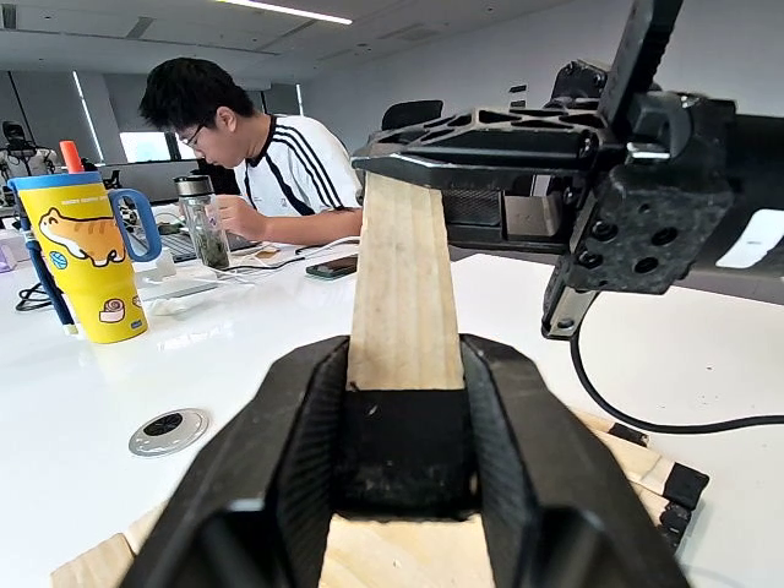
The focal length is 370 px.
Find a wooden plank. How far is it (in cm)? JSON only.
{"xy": [404, 348], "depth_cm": 9.0}
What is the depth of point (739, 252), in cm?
12.8
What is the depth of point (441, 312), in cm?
9.7
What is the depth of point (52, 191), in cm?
39.7
